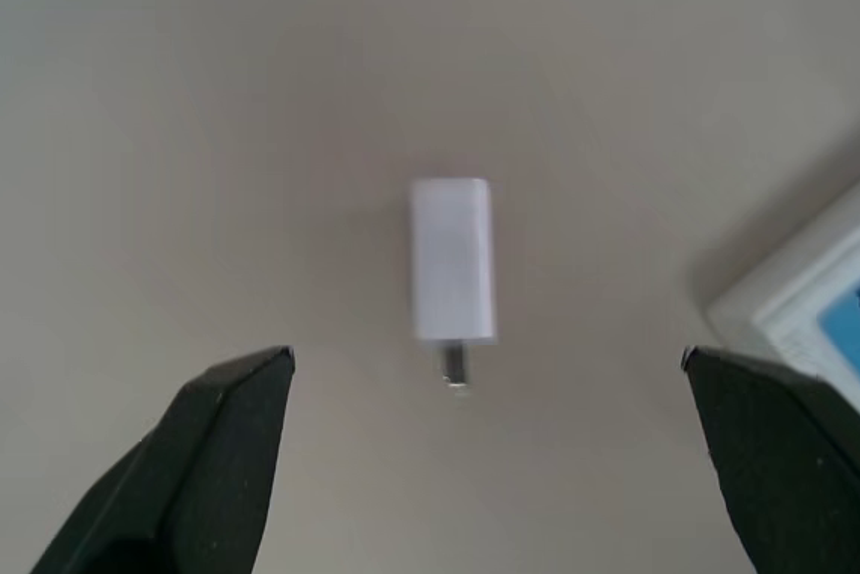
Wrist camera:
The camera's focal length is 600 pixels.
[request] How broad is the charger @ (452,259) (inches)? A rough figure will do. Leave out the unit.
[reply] 1
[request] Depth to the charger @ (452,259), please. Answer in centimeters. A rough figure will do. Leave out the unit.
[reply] 18
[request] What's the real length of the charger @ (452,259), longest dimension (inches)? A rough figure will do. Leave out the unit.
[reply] 3
